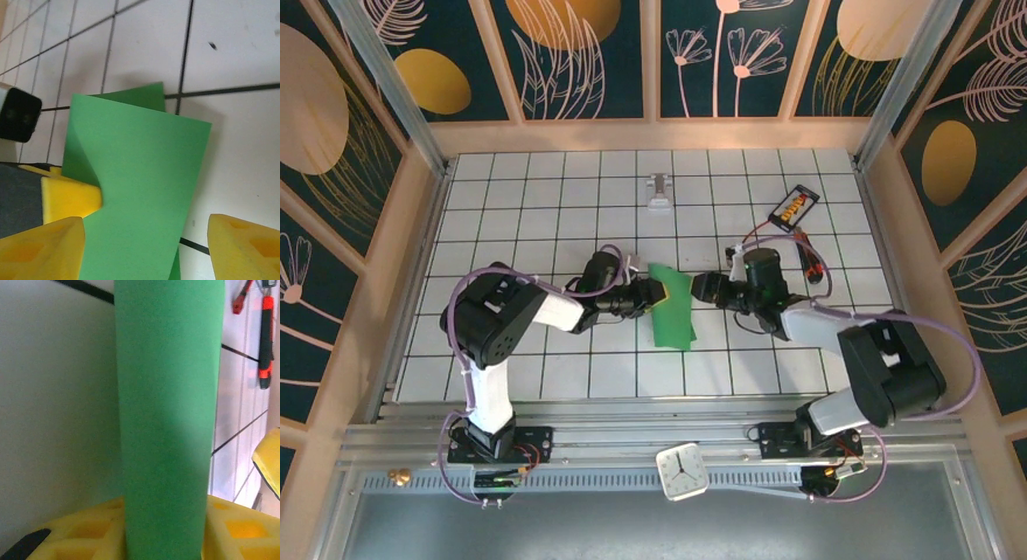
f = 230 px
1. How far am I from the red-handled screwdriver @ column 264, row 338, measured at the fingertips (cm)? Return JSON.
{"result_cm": 35}
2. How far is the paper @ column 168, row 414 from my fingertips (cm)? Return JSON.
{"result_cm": 6}
